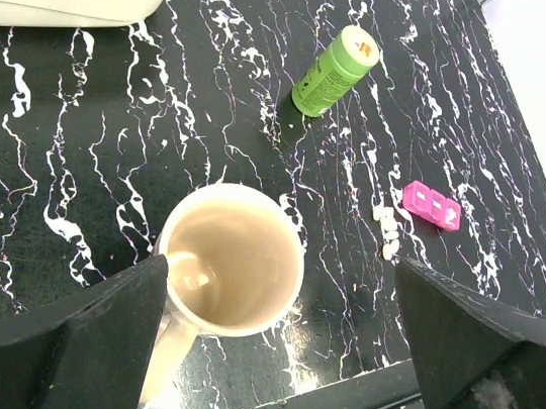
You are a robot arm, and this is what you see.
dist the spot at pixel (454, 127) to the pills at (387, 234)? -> 26.7 centimetres.
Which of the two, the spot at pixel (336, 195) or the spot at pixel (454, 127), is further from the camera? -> The spot at pixel (454, 127).
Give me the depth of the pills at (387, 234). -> 47.8 centimetres.
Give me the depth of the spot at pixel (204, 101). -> 42.8 centimetres.
